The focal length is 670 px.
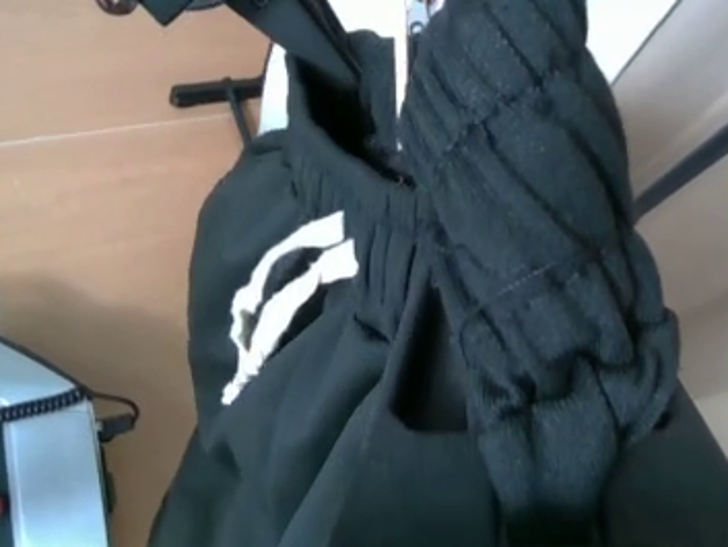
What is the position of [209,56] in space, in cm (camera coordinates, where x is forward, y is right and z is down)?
(146.2, -32.7, -46.4)

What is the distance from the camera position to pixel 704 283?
0.850m

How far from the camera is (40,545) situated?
2.864ft

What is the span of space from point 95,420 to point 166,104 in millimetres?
696

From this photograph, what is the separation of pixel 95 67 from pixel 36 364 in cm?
68.8

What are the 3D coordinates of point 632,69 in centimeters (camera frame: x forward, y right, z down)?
(80.1, 33.9, -26.0)

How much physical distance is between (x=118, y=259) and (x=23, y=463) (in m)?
0.443

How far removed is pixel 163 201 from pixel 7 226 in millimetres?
256

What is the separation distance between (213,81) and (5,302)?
58.5 centimetres

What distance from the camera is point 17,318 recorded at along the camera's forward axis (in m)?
1.178

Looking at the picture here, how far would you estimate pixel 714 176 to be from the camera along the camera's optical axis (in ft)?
2.445

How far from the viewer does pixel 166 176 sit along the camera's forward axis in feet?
4.397

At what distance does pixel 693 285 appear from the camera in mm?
870

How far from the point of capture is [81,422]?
93.7 cm

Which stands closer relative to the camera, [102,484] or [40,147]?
[102,484]

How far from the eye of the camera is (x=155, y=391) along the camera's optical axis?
119.6cm

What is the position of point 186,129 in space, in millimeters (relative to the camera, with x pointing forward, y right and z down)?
(1385, -351, -291)

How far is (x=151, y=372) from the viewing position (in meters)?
1.207

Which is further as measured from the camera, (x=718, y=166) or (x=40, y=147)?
(x=40, y=147)

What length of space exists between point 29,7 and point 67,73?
164 millimetres
